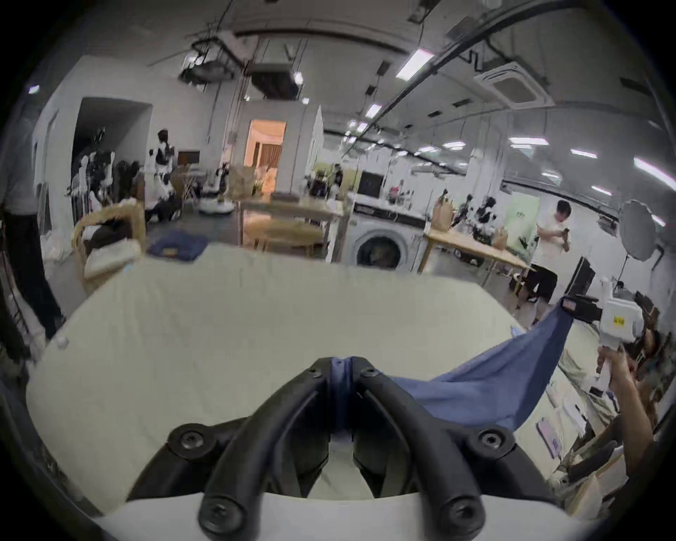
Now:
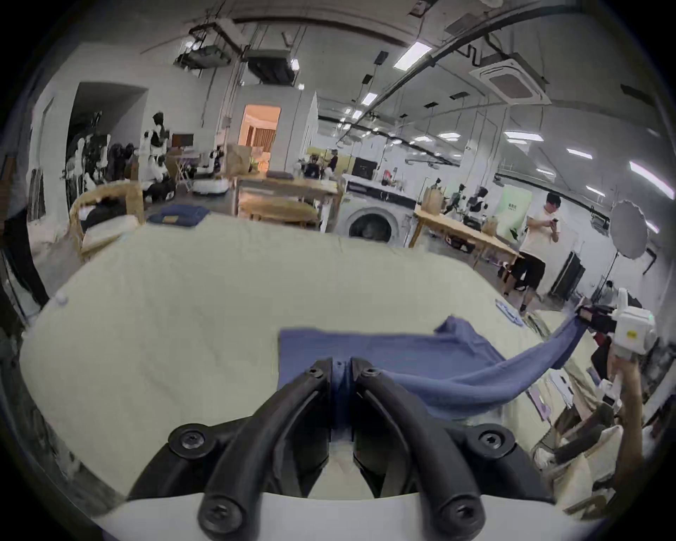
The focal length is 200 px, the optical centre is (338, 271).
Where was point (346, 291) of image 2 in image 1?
[353, 335]
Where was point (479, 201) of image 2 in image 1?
[487, 211]
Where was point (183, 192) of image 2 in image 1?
[190, 211]
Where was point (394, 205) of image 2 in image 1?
[403, 225]
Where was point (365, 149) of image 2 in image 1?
[371, 162]
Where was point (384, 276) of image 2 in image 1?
[394, 312]
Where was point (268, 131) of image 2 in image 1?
[274, 146]
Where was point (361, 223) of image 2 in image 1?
[369, 246]
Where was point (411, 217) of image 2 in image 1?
[420, 238]
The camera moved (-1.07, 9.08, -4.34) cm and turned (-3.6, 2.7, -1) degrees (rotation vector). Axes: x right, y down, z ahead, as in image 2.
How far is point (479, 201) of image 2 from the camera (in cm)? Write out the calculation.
In image 1: (487, 211)
Lens distortion: too large to triangulate
Depth ~ 343.9 cm
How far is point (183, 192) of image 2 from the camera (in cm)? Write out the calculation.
In image 1: (190, 211)
Lens distortion: too large to triangulate
Depth ~ 301.4 cm
